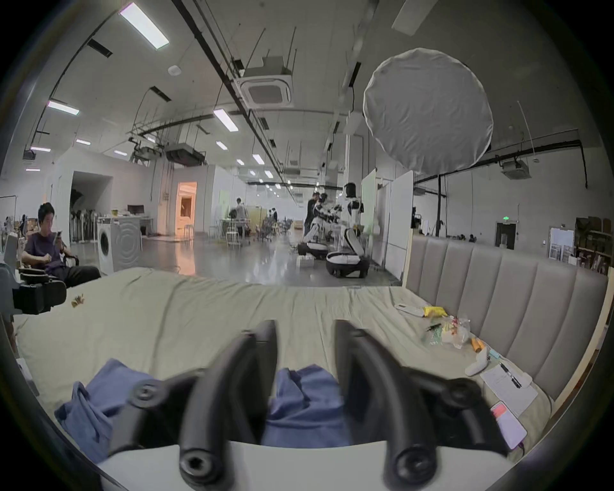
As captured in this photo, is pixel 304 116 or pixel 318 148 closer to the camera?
pixel 304 116

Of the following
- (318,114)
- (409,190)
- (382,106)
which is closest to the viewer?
(382,106)

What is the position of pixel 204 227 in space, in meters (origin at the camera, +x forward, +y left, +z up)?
(6.401, 4.053, 0.724)

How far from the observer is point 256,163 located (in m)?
7.315

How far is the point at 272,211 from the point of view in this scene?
23.184ft

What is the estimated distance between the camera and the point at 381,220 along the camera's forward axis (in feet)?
12.363

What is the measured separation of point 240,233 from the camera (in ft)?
19.632

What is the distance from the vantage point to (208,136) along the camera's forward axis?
236.45 inches

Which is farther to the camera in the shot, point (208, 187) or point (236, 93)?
point (208, 187)

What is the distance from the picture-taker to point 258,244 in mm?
5882

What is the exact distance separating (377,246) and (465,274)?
11.502 ft

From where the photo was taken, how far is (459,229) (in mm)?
4816

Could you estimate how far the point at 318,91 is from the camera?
410.2cm

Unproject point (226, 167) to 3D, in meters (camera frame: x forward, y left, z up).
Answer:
(7.030, 3.553, 3.474)

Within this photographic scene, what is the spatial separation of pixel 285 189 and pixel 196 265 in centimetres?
520.5

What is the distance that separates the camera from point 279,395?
30.6 centimetres

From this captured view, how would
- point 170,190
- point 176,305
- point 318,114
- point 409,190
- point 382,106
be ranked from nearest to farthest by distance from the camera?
point 176,305 < point 382,106 < point 409,190 < point 318,114 < point 170,190

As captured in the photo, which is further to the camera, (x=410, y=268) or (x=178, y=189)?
(x=178, y=189)

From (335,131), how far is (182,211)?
6.897m

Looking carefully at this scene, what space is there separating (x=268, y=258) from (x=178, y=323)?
3.626 meters

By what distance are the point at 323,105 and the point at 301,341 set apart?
659.3 centimetres

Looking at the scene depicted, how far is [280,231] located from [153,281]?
6.350 meters

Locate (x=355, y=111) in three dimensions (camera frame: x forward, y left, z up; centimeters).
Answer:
(340.7, -112.8, 313.9)
